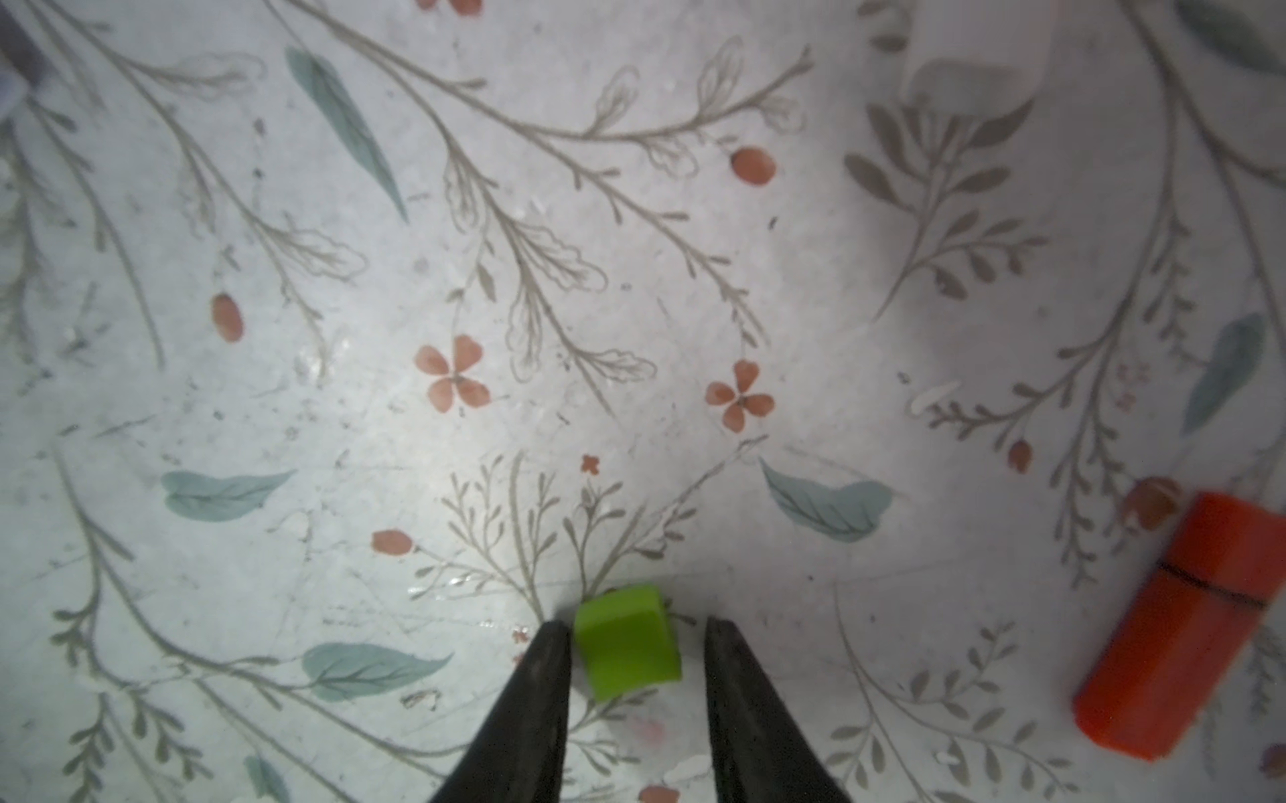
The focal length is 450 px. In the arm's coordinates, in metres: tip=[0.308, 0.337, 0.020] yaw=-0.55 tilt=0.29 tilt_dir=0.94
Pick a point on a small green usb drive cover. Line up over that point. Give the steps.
Small green usb drive cover: at (626, 649)
Spot straight below the gripper: (640, 649)
Error right in the picture ≈ -0.003 m
Error up in the picture ≈ 0.005 m
Picture right, in the arm's axes = (cos(yaw), sin(yaw)) = (cos(-0.55), sin(-0.55)) = (0.853, -0.523)
Picture up, in the arm's axes = (-sin(yaw), cos(yaw)) = (0.523, 0.853)
Move = error right × picture right + error up × picture up = -0.003 × (0.853, -0.523) + 0.005 × (0.523, 0.853) = (0.000, 0.006) m
Target = tip + move = (0.308, 0.337) + (0.000, 0.006) = (0.308, 0.343) m
Distance to move = √(0.000² + 0.006²) = 0.006 m
Lined up before moving (within 0.02 m)? 0.006 < 0.02, so yes
